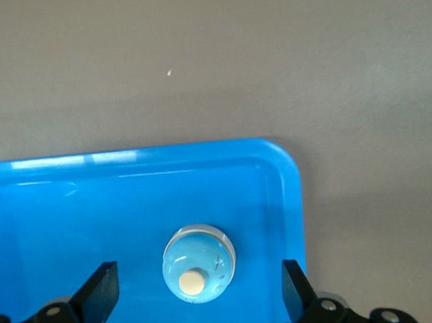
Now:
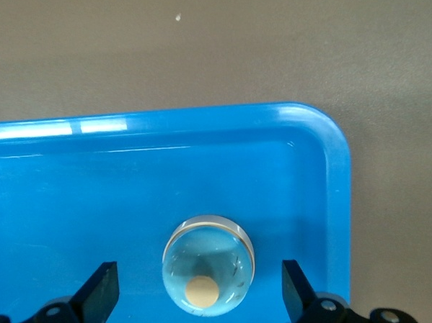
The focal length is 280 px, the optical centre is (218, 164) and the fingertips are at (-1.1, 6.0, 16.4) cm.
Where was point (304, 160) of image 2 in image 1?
[269, 179]
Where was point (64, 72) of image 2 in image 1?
[80, 116]
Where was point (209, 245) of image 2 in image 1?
[197, 247]
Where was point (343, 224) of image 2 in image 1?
[298, 227]
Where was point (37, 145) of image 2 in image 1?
[58, 174]
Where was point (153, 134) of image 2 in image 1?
[152, 164]
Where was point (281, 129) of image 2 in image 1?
[248, 158]
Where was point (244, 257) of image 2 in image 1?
[224, 255]
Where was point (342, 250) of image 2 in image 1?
[297, 245]
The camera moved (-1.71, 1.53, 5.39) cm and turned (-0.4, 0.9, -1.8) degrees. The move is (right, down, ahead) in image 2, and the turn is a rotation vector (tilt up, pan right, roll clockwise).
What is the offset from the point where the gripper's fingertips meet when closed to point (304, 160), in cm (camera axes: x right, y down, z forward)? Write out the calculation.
Same point in image 1: (269, 179)
Lens distortion: small
Corrected for the turn = (269, 179) rotated by (0.4, -0.9, 1.8) degrees = (264, 179)
Shift in x = 264 - 304 = -40 px
Pixels from centre = 264 - 218 = 46 px
Depth = (focal length * move right - pixels from centre * move ahead) / shift = (280 * (-1.71) - 46 * 5.39) / (-40) = (-478.8 - 247.94) / (-40) = -726.74 / (-40) = 18.2 cm
Right of the camera = (x - centre x) * depth / focal length = (304 - 218) * 18.2 / 280 = 5.6 cm
Down from the camera = (y - centre y) * depth / focal length = (160 - 164) * 18.2 / 280 = -0.3 cm
From the fingertips = (right, down, depth) - fingertips = (5.6, -0.3, 18.2) - (-1.1, 6.0, 16.4) = (6.7, -6.3, 1.8) cm
Would the fingertips close on that exact spot? no
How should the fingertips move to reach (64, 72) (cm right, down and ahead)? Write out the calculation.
Same point in image 1: (80, 116)
Lens distortion: small
Corrected for the turn = (80, 116) rotated by (0.4, -0.9, 1.8) degrees = (76, 109)
Shift in y = 109 - 72 = 37 px
Pixels from centre = 109 - 164 = -55 px
Depth = (focal length * move down - pixels from centre * move ahead) / shift = (280 * 1.53 - (-55) * 5.39) / 37 = (428.4 - (-296.45)) / 37 = 724.85 / 37 = 19.6 cm
Right of the camera = (x - centre x) * depth / focal length = (64 - 218) * 19.6 / 280 = -10.8 cm
Down from the camera = (y - centre y) * depth / focal length = (72 - 164) * 19.6 / 280 = -6.4 cm
From the fingertips = (right, down, depth) - fingertips = (-10.8, -6.4, 19.6) - (-1.1, 6.0, 16.4) = (-9.7, -12.4, 3.2) cm
Would the fingertips close on that exact spot? no
